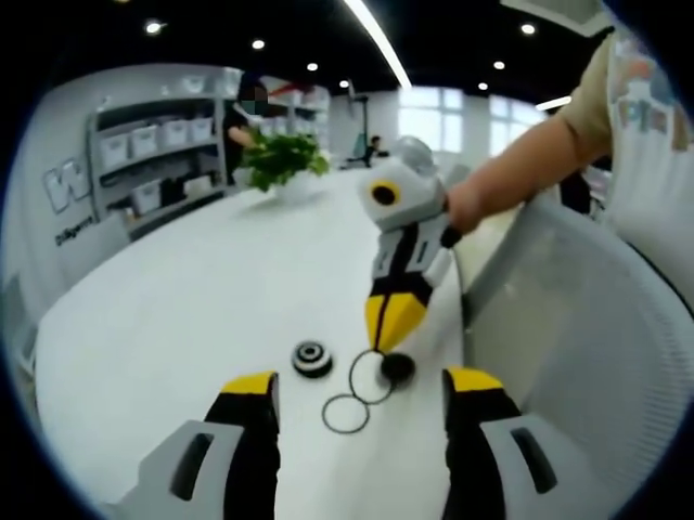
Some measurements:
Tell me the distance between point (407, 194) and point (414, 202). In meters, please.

around 0.010 metres

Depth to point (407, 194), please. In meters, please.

around 0.193 metres

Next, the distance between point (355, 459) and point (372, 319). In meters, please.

around 0.126 metres

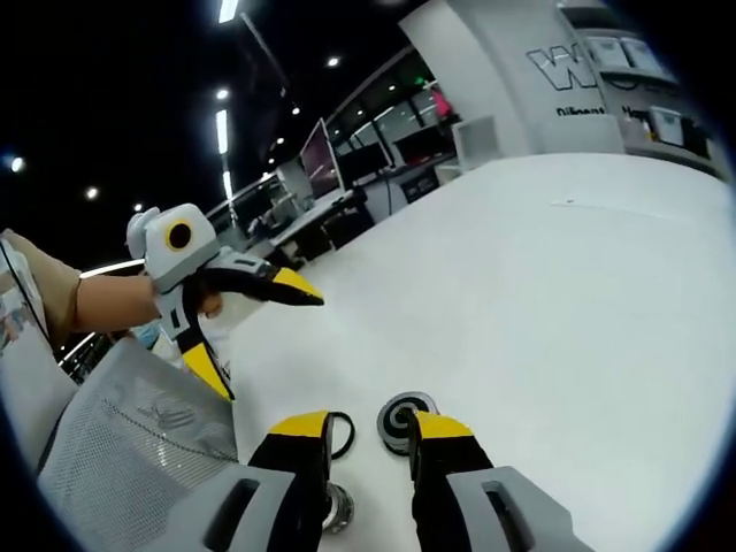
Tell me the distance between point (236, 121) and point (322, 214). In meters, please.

around 3.085 metres

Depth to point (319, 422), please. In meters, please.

around 0.091 metres

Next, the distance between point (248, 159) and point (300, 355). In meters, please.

around 4.562 metres

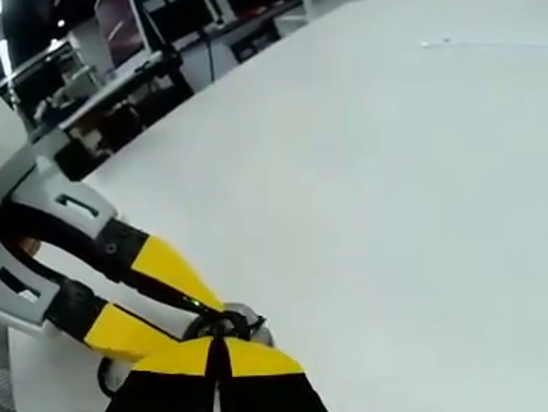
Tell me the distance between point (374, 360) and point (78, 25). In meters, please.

around 4.950 metres

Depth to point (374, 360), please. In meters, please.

around 0.120 metres

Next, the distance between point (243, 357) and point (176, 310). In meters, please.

around 0.107 metres

